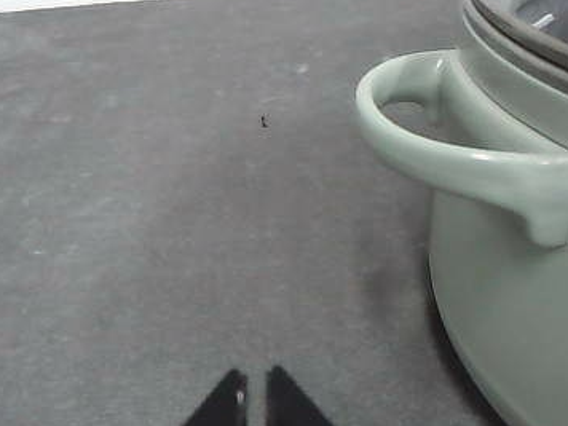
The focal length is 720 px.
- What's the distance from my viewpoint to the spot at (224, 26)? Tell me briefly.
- The scene depth at the spot at (224, 26) is 64.8 cm.
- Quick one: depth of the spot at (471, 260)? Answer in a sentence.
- The range from the camera to the spot at (471, 260) is 22.5 cm.
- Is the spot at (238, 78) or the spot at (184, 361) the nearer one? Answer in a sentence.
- Looking at the spot at (238, 78) and the spot at (184, 361), what sits nearer the lens is the spot at (184, 361).
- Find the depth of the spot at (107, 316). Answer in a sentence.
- The spot at (107, 316) lies at roughly 32.5 cm from the camera.
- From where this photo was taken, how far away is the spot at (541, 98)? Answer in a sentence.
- The estimated depth of the spot at (541, 98) from the camera is 17.3 cm.
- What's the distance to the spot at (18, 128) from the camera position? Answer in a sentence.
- As far as I can tell, the spot at (18, 128) is 49.9 cm from the camera.
